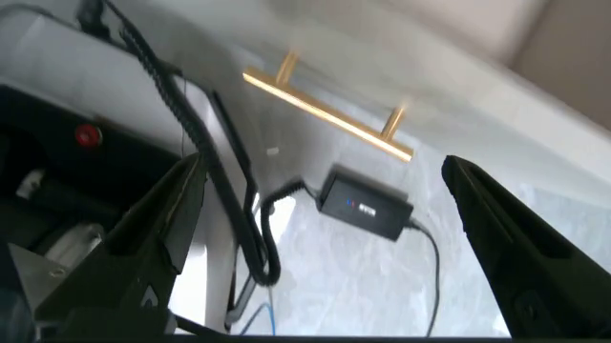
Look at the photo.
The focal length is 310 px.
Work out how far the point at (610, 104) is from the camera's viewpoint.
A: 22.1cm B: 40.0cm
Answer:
A
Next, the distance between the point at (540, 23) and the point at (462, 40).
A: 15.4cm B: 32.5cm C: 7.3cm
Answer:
C
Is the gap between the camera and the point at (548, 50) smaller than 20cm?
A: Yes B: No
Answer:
B
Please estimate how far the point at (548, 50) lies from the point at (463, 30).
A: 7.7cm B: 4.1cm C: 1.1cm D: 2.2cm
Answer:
A
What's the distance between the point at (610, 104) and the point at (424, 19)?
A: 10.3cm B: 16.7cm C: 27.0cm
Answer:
B
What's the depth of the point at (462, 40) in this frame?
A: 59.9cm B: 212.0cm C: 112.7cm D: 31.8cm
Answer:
D
